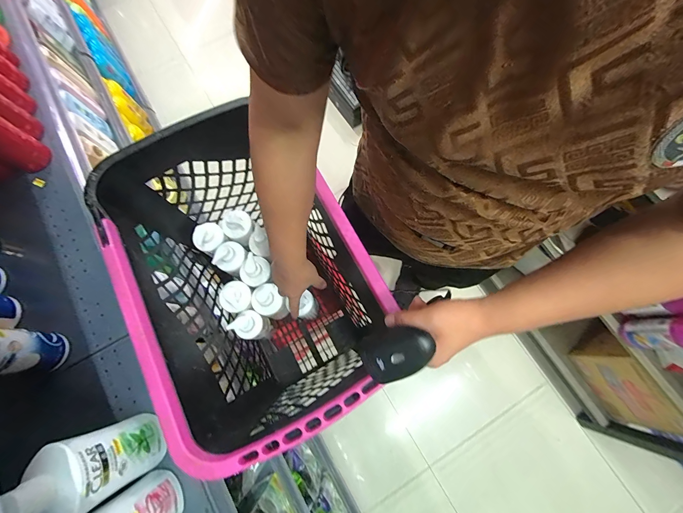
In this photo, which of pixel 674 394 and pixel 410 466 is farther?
pixel 410 466

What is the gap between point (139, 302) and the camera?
49.0 centimetres

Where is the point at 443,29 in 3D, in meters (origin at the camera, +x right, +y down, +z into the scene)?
(0.063, -0.140, 0.189)

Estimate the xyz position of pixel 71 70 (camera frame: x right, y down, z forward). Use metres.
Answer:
(-0.910, -0.628, 1.028)

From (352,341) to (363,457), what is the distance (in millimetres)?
738

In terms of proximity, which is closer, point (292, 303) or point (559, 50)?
point (559, 50)

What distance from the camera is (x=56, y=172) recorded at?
673mm

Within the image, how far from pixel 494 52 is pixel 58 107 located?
3.389 ft

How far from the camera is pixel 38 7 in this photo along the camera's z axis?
1.072 meters

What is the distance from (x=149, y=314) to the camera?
50.2 cm

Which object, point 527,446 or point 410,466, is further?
point 527,446

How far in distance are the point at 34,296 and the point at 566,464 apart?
214.7 centimetres

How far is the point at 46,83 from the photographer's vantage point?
31.63 inches

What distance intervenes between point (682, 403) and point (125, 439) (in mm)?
1289

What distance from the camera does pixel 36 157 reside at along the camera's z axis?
667 millimetres

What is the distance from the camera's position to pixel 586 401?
118.8 cm

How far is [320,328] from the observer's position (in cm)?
90.1

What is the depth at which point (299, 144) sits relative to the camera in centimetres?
38.2

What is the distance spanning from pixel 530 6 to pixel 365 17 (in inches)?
3.96

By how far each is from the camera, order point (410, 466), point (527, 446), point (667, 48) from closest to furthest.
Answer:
1. point (667, 48)
2. point (410, 466)
3. point (527, 446)

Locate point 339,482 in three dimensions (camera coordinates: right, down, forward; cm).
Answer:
(-0.6, 80.8, 108.8)

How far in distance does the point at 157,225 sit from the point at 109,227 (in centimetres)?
16.4

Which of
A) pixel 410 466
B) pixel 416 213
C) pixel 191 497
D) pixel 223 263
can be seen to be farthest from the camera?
pixel 410 466
